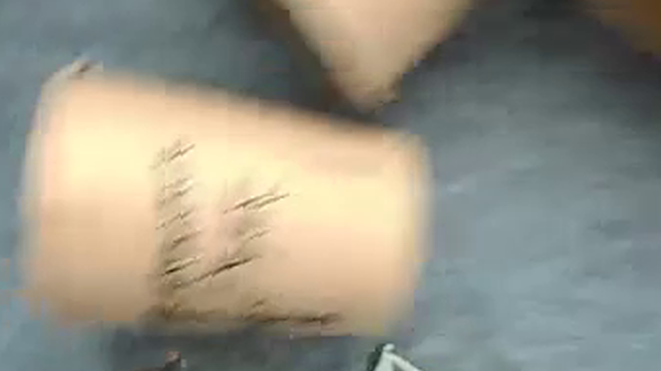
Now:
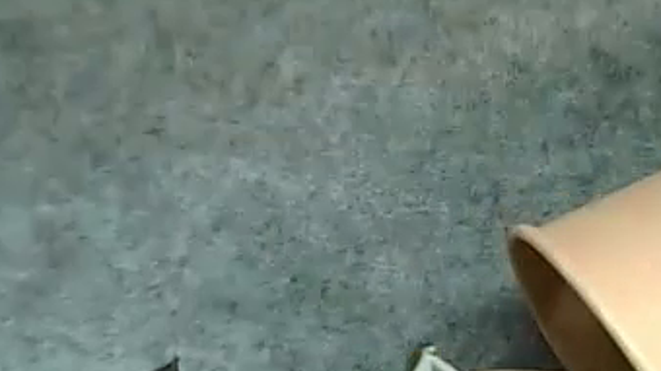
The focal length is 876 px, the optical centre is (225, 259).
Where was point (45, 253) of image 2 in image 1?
out of view
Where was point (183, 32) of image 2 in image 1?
out of view
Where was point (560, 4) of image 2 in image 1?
out of view
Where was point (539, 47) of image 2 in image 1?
out of view
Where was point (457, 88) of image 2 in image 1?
out of view
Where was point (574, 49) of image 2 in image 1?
out of view
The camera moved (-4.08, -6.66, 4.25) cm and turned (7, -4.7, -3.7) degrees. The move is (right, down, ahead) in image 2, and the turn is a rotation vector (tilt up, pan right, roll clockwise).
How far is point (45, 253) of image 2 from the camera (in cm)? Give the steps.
In image 1: out of view, so can't triangulate
Estimated depth ≈ 24.5 cm
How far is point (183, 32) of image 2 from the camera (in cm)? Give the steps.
In image 1: out of view, so can't triangulate
Estimated depth ≈ 23.7 cm
